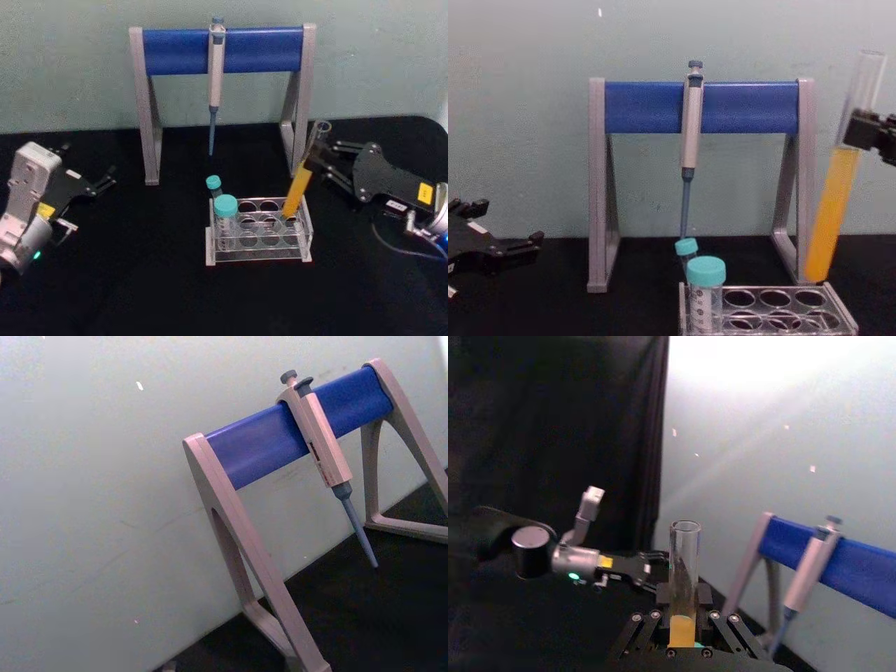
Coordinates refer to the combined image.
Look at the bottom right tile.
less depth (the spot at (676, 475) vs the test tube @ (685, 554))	The test tube @ (685, 554).
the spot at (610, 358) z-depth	101.8 cm.
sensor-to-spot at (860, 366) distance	45.7 cm.
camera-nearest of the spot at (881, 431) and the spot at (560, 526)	The spot at (881, 431).
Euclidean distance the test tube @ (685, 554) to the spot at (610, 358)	107.2 cm.
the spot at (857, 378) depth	46.1 cm.
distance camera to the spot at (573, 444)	100.8 cm.
